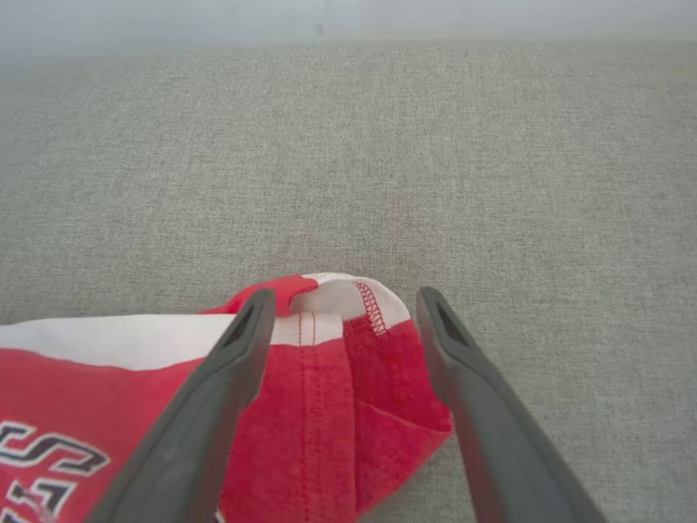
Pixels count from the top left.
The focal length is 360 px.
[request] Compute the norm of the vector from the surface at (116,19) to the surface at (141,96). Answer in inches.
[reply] 8.8
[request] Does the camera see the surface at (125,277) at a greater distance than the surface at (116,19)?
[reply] No
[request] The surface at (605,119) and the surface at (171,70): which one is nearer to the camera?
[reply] surface at (605,119)
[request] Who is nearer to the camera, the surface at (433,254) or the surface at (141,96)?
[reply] surface at (433,254)
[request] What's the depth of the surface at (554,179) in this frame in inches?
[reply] 6.9
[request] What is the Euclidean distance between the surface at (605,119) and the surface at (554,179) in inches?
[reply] 2.2
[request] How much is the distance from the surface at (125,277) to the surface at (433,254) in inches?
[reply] 5.8
